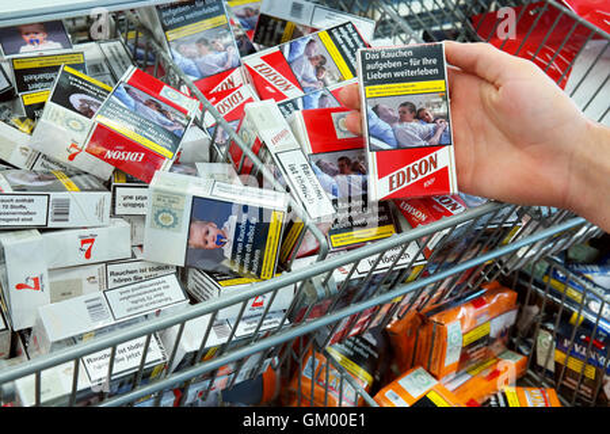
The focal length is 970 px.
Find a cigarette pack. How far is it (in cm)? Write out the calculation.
Pixel: (103, 312)
Edge pixels: (30, 337), (180, 288)
Apparent size = √((180 - 30)² + (337 - 288)²) = 158 px
True size ≈ 8.3 cm
Depth = focal length · true size / apparent size = 970 · 8.3 / 158 = 51.0 cm
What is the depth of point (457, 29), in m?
0.752
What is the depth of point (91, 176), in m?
0.570
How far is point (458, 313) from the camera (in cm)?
70.0
